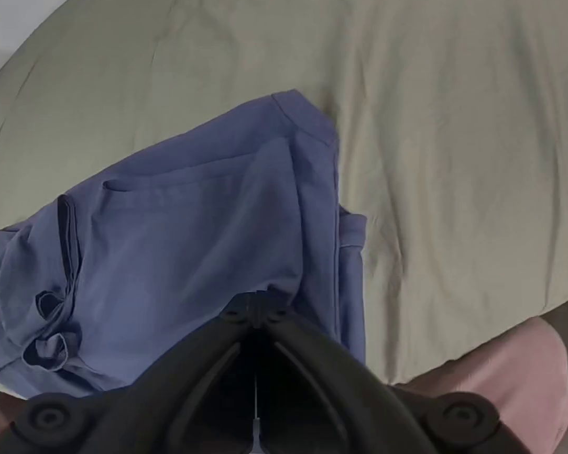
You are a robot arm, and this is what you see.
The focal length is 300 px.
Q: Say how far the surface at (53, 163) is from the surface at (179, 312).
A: approximately 28.3 cm
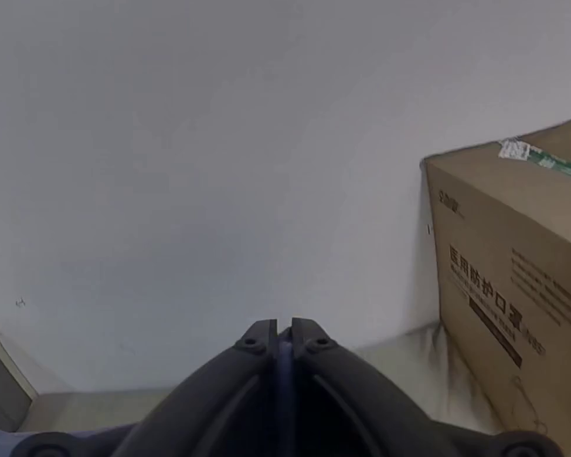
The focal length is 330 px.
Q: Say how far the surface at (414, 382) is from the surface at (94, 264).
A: approximately 87.8 cm
